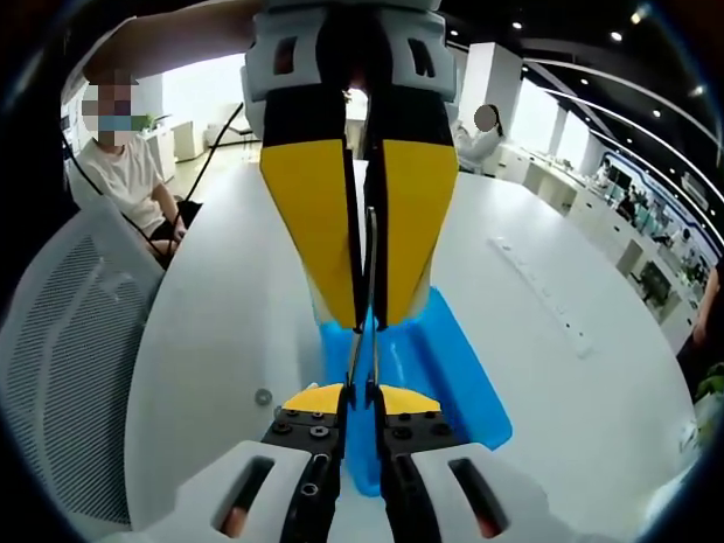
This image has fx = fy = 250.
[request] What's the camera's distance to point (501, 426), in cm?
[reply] 13.9 cm
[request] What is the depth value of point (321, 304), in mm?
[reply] 59 mm
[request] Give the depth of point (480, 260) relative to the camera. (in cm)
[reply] 38.7 cm
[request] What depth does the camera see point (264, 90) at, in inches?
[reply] 2.1 in
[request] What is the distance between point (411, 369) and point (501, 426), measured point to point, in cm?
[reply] 10.6 cm
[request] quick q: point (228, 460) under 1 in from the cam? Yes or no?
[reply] no
